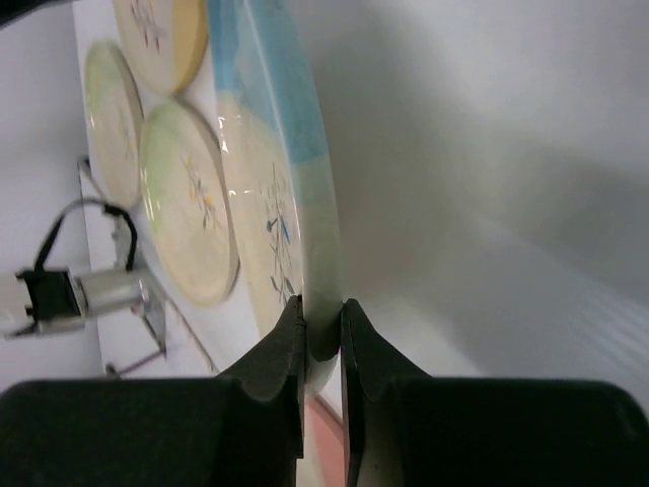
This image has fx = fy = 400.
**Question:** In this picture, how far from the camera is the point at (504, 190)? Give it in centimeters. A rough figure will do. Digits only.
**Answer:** 16

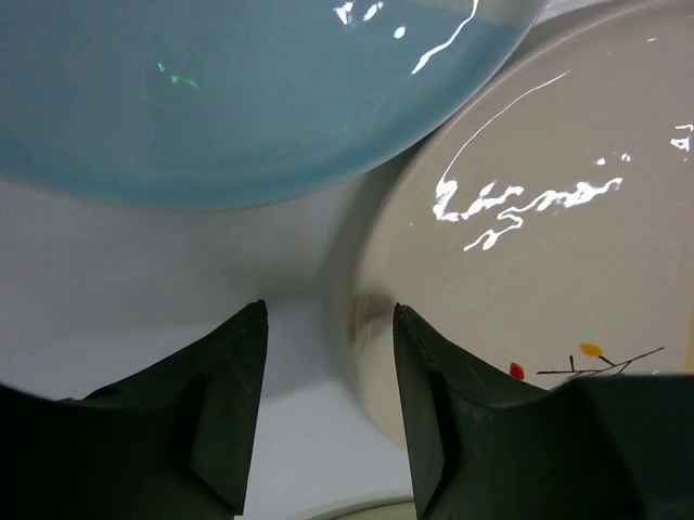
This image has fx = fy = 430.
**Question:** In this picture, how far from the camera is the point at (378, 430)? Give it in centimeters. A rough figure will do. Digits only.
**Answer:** 19

